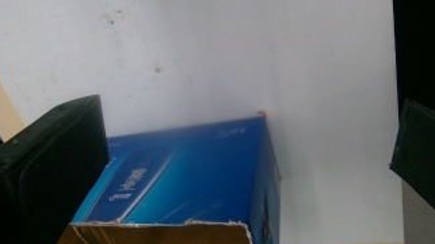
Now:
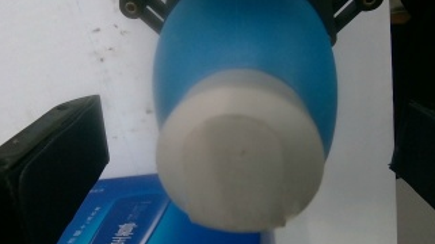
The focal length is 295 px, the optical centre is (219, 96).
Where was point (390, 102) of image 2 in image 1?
[392, 52]
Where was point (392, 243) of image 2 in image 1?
[397, 195]
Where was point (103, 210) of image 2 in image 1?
[119, 160]
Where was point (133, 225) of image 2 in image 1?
[144, 170]
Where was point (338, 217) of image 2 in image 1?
[342, 169]
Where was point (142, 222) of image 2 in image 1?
[152, 168]
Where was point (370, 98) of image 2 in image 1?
[371, 49]
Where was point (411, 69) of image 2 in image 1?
[423, 22]
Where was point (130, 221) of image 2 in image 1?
[142, 167]
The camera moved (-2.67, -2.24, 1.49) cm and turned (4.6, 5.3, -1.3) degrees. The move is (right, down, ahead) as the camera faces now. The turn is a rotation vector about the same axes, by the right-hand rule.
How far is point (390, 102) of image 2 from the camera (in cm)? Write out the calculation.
In image 1: (392, 52)
Lens distortion: small
Corrected for the turn = (392, 52) rotated by (-4.6, -5.3, 1.3) degrees = (357, 81)
Parallax in x = 357 − 390 = -33 px
Pixels from centre = 357 − 219 = 138 px
Depth = (focal length × move right − pixels from centre × move ahead) ÷ parallax = (295 × (-2.67) − 138 × 1.49) ÷ (-33) = (-787.65 − 205.62) ÷ (-33) = -993.27 ÷ (-33) = 30.1 cm
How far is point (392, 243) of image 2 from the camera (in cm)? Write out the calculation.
In image 1: (397, 195)
Lens distortion: small
Corrected for the turn = (397, 195) rotated by (-4.6, -5.3, 1.3) degrees = (364, 220)
Parallax in x = 364 − 392 = -28 px
Pixels from centre = 364 − 219 = 145 px
Depth = (focal length × move right − pixels from centre × move ahead) ÷ parallax = (295 × (-2.67) − 145 × 1.49) ÷ (-28) = (-787.65 − 216.05) ÷ (-28) = -1003.7 ÷ (-28) = 35.8 cm
